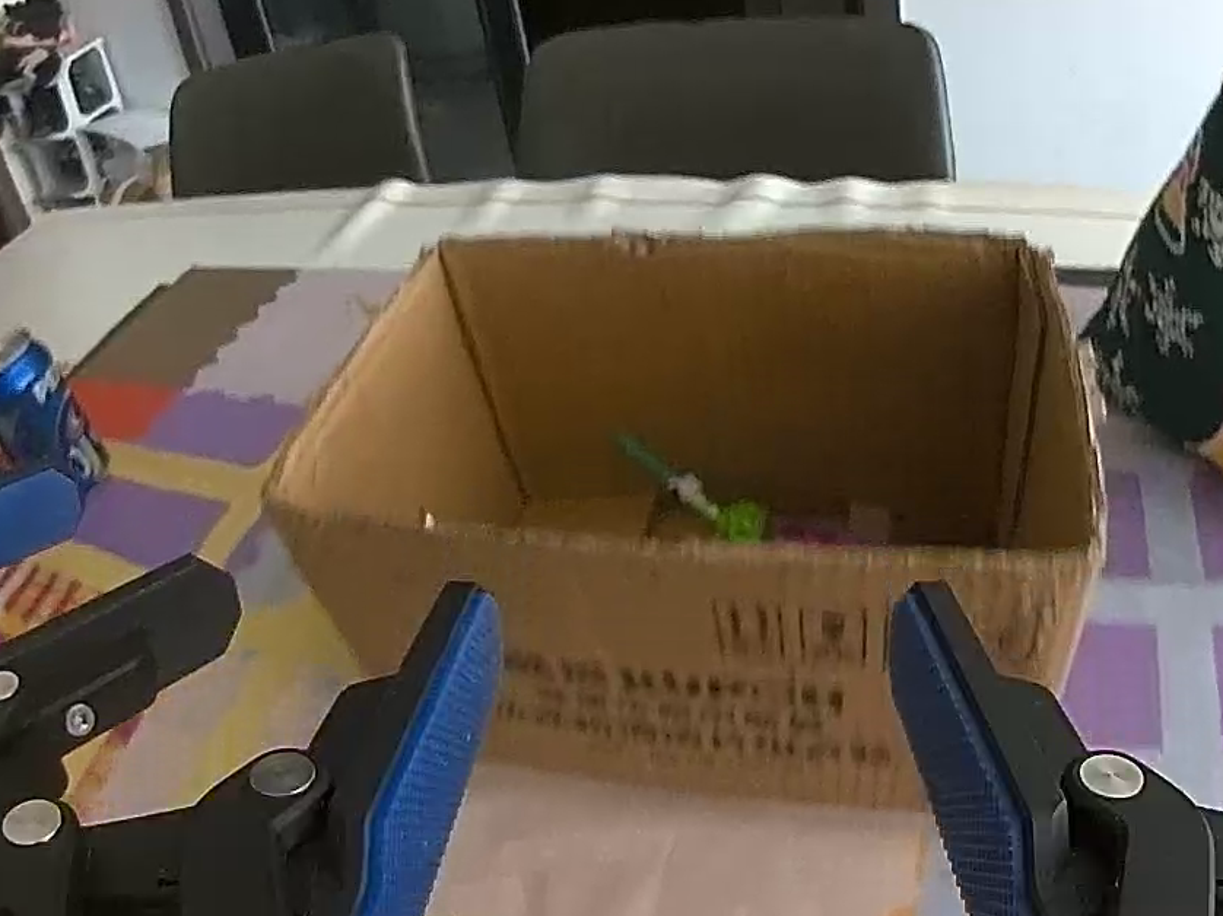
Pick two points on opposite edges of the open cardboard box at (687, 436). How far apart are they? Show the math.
Physical size ≈ 19.8 cm
Opposite edges: (679, 790), (692, 240)
Size in pixels = √((692 - 679)² + (790 - 240)²) = 550 px
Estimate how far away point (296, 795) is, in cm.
7.2
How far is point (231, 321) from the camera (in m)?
0.65
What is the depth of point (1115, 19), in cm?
121.1
